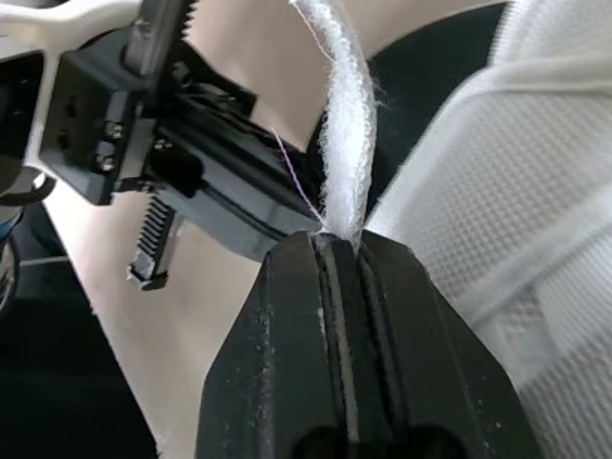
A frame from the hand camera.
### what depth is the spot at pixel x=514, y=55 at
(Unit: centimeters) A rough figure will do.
Roughly 11 centimeters.

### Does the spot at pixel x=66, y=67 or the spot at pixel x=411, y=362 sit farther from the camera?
The spot at pixel x=66, y=67.

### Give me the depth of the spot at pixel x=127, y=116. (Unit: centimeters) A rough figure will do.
Roughly 15 centimeters.

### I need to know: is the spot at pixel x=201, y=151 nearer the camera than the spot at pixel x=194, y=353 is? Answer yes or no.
Yes.

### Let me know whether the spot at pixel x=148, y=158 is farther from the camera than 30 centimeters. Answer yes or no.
No.

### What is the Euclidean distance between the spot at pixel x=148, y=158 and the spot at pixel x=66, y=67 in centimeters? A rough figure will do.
Roughly 3 centimeters.

